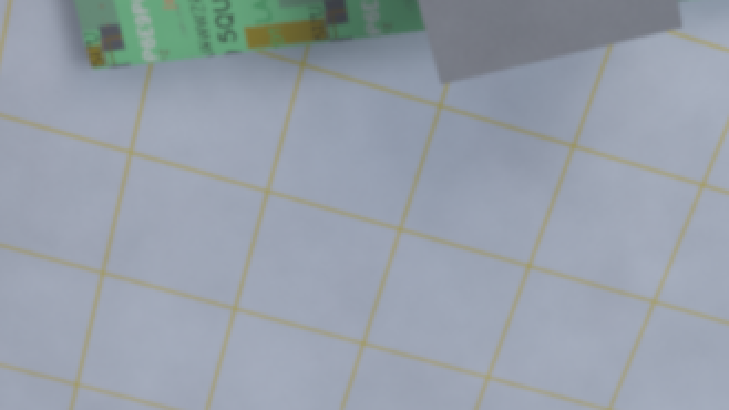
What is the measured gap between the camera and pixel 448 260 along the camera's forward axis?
0.410 meters

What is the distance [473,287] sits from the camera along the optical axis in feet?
1.356

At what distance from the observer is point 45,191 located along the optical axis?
0.411 m

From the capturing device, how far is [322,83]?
39.1 cm

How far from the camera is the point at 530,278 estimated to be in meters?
0.411

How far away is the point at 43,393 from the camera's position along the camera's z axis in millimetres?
439

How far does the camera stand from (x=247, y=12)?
0.373 meters
